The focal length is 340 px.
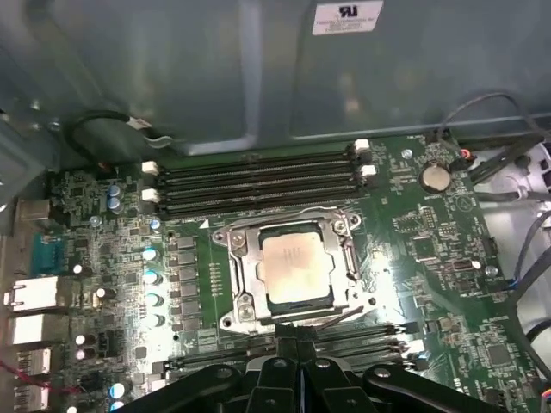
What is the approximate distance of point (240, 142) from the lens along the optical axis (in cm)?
25.1

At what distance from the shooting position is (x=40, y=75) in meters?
0.165

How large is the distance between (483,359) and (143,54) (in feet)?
0.875

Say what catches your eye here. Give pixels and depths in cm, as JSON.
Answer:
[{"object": "cpu", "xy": [296, 271], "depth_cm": 22.0}]

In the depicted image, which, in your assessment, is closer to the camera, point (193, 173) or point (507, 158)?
point (193, 173)

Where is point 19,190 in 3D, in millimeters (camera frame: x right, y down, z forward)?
(-141, -11, 185)

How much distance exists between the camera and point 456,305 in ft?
0.744

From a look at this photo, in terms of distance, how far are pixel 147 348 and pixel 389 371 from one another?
0.517ft

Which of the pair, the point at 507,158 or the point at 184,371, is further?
the point at 507,158

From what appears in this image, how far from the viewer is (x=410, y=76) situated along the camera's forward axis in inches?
7.93

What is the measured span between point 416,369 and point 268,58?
0.641ft

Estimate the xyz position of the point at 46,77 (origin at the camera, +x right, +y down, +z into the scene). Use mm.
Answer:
(-113, -66, 166)

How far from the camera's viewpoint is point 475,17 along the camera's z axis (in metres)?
0.164

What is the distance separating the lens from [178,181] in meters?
0.243

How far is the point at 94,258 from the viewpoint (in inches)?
8.86

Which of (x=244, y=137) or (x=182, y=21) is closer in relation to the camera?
(x=182, y=21)

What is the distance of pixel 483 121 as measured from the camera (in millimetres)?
266

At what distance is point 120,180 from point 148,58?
0.107 meters
